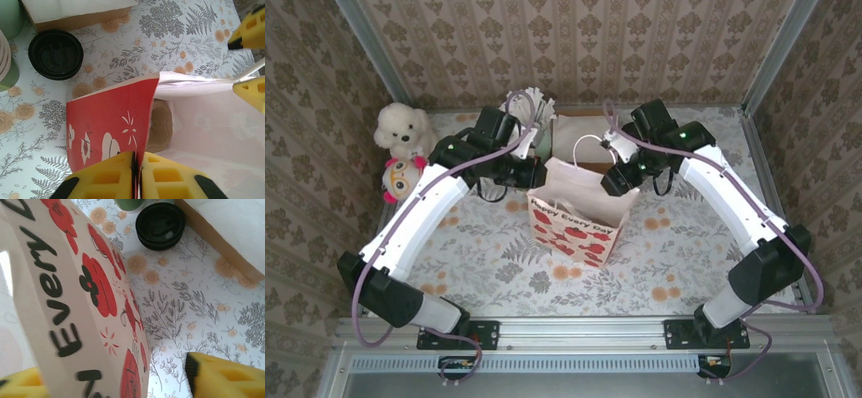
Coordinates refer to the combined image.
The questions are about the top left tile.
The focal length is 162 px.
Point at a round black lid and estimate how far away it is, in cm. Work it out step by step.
Location: (56, 54)
Opposite edges: (50, 79), (61, 30)
Span in the image = √((61 − 50)² + (79 − 30)²) = 50 px
Real span ≈ 9.1 cm
Depth = focal length × real span ÷ span in the image = 162 × 9.1 ÷ 50 = 29.5 cm
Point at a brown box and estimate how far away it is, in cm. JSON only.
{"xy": [78, 18], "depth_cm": 29.9}
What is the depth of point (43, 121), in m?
0.300
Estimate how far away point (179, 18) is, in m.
0.456
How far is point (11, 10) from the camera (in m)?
0.246
